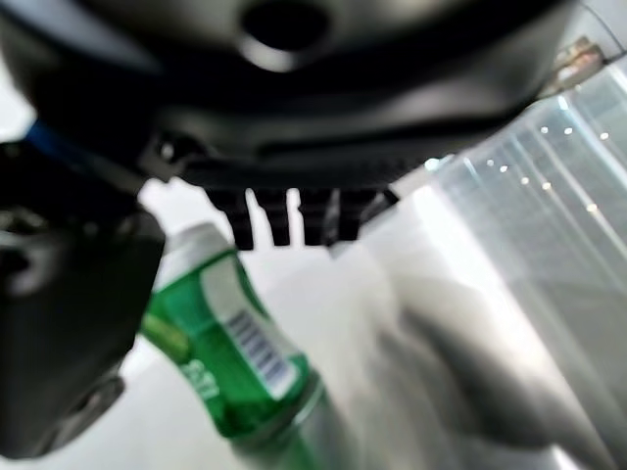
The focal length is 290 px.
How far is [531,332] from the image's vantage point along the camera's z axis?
0.130 meters

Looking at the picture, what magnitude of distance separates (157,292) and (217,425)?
0.178 ft

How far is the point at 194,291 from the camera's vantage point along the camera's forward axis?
0.108m

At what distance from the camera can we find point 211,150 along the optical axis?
5.8 cm

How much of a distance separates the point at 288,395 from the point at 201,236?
2.70 inches

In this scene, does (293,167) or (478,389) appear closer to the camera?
(293,167)

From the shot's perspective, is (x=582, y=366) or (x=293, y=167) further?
(x=582, y=366)

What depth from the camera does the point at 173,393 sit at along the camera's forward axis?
19.3cm

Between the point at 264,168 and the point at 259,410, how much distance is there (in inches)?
3.39

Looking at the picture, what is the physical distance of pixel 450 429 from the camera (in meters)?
0.114

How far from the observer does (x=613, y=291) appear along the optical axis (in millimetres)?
127

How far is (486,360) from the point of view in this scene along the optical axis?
128 mm

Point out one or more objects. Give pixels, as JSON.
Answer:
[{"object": "can", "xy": [230, 352]}]

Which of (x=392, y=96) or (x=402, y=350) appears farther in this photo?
(x=402, y=350)

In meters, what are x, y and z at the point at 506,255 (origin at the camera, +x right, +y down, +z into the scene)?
(0.110, 0.006, 0.166)

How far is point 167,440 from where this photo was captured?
16.4 cm

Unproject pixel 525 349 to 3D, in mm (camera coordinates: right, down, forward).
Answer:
(91, 44, 126)

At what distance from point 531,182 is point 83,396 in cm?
25.5
